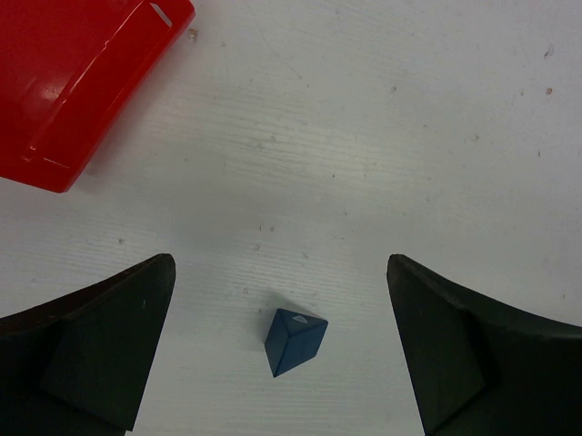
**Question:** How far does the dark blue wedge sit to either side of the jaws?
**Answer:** Right 0.3 inches.

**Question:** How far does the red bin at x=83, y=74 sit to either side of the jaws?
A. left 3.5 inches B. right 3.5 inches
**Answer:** A. left 3.5 inches

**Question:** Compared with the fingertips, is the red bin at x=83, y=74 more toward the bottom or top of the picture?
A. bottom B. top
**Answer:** B. top

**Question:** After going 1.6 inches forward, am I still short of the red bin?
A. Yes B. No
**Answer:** A. Yes

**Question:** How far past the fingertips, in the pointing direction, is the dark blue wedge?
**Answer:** 0.4 inches.

